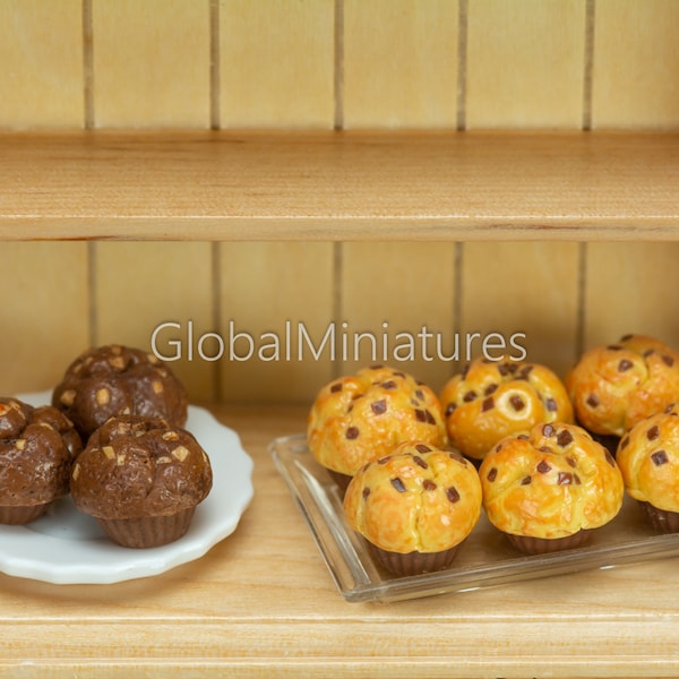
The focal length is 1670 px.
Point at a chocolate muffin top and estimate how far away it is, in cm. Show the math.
Location: (139, 470)
Edges: (71, 476), (209, 464)
Span in the image = √((209 − 71)² + (476 − 464)²) = 139 px
Physical span ≈ 1.5 cm
Distance = focal length × physical span / span in the image = 1670 × 1.5 / 139 = 18.0 cm
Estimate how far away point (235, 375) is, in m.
0.231
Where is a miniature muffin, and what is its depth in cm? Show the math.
Location: (550, 487)
Edges: (483, 493), (621, 481)
Span in the image = √((621 − 483)² + (493 − 481)²) = 139 px
Physical span ≈ 1.5 cm
Distance = focal length × physical span / span in the image = 1670 × 1.5 / 139 = 18.0 cm
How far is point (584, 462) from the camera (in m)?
0.182
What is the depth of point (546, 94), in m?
0.212
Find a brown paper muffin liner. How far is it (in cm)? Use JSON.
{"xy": [147, 529], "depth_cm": 18.1}
